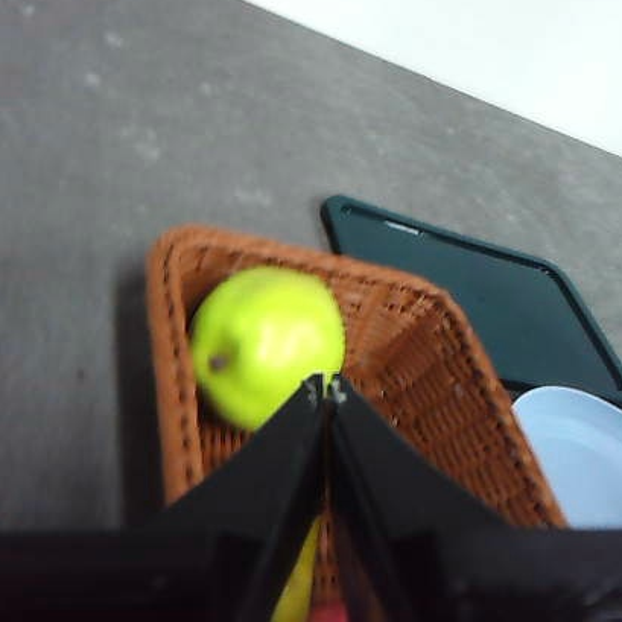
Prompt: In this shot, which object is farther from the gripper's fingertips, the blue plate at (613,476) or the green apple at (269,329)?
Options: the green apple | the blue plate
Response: the blue plate

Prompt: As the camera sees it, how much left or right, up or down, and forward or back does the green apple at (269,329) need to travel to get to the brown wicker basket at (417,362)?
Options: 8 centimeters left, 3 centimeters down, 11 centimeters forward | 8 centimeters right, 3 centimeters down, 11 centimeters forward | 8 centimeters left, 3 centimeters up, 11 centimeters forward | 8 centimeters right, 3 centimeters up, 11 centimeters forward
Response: 8 centimeters right, 3 centimeters down, 11 centimeters forward

